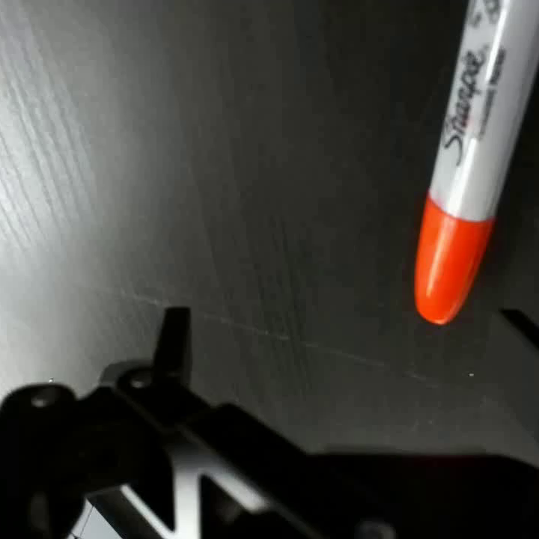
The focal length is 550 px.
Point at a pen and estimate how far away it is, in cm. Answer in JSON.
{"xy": [505, 23], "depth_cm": 12.6}
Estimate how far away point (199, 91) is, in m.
0.176
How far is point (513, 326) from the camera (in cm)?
14.5
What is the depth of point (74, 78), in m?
0.184
